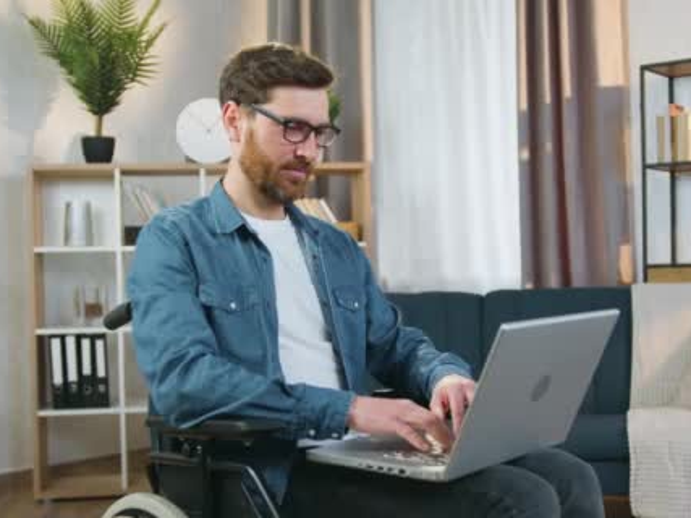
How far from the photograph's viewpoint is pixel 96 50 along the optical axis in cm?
439

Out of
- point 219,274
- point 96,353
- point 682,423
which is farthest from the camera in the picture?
point 96,353

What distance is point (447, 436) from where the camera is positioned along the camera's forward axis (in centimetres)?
166

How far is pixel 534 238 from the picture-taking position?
4558mm

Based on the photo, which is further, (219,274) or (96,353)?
(96,353)

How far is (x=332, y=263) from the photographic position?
208 cm

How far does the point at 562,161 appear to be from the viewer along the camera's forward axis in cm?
449

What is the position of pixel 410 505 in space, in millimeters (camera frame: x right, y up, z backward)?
(96, -367, -1686)

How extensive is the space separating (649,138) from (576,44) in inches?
19.2

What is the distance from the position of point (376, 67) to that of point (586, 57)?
3.60 ft

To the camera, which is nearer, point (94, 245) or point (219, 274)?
point (219, 274)

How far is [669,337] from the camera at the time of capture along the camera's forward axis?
148 inches

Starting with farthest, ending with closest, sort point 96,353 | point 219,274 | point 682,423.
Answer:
point 96,353 → point 682,423 → point 219,274

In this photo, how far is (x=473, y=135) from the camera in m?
4.87

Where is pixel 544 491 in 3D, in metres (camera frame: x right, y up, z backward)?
(0.29, -0.34, -1.65)

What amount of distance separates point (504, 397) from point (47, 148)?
3613 millimetres

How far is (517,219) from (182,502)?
10.1 feet

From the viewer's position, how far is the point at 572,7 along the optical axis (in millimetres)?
4435

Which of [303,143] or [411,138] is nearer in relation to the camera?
[303,143]

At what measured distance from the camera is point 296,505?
1799mm

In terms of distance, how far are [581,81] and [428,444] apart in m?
3.04

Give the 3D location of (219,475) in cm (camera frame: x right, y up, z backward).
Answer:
(-20, -34, -178)

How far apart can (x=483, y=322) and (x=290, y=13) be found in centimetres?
201
